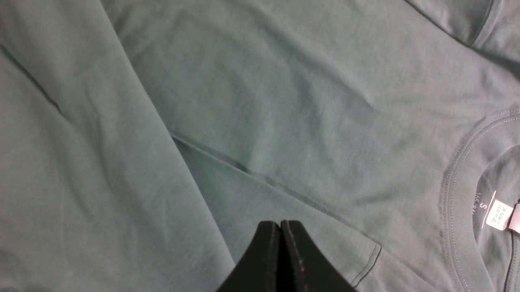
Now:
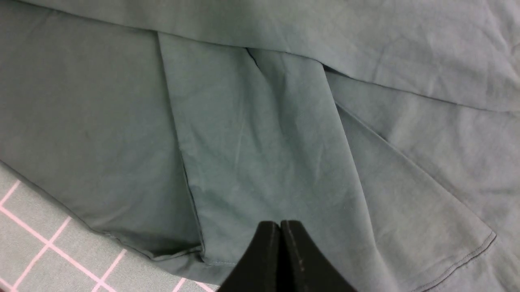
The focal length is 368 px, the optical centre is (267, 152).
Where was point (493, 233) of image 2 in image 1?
[377, 246]
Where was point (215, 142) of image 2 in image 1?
[29, 222]
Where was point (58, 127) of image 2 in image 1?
out of view
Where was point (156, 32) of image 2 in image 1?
out of view
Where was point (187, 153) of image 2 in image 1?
out of view
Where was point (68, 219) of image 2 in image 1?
out of view
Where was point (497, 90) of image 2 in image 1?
[356, 87]
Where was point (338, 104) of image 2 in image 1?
[180, 140]
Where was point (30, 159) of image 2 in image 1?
out of view
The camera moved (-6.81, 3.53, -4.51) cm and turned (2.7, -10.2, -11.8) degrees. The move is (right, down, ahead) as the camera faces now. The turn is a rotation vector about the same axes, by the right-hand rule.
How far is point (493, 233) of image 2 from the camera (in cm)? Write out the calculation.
Match in image 1: (377, 246)
Lens distortion: small
Without the rotation = (377, 246) rotated by (-2.7, 10.2, 11.8) degrees = (429, 301)
Parallax in y = 301 - 233 = 68 px
Pixels from centre = 301 - 152 = 149 px
Depth = (focal length · move down - pixels from centre · move ahead) / parallax = (368 · 3.53 - 149 · (-4.51)) / 68 = (1299.04 - (-671.99)) / 68 = 1971.03 / 68 = 29.0 cm
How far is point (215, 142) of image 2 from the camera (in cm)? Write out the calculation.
Match in image 1: (29, 222)
Lens distortion: small
Without the rotation = (29, 222) rotated by (-2.7, 10.2, 11.8) degrees = (102, 193)
Parallax in x = 102 - 215 = -113 px
Pixels from centre = 102 - 267 = -165 px
Depth = (focal length · move right - pixels from centre · move ahead) / parallax = (368 · (-6.81) - (-165) · (-4.51)) / (-113) = (-2506.08 - 744.15) / (-113) = -3250.23 / (-113) = 28.8 cm
